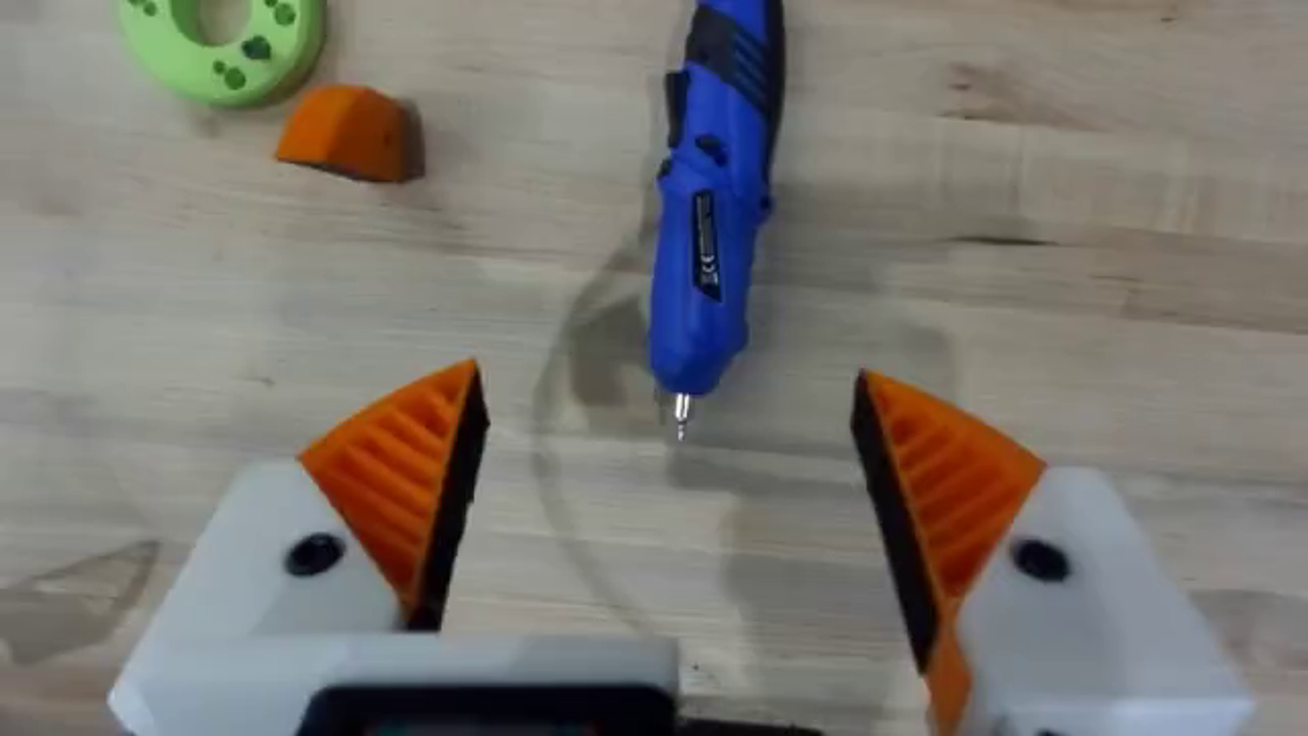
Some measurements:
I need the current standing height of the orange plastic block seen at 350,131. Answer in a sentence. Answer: In this pose, the height of the orange plastic block seen at 350,131 is 88 millimetres.
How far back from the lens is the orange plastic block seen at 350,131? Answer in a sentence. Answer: The photo places the orange plastic block seen at 350,131 at a depth of 308 millimetres.
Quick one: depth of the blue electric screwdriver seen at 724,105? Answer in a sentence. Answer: Relative to the camera, the blue electric screwdriver seen at 724,105 sits at a depth of 335 millimetres.
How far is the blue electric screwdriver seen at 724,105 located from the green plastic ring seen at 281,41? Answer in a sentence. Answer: The distance of the blue electric screwdriver seen at 724,105 from the green plastic ring seen at 281,41 is about 209 millimetres.
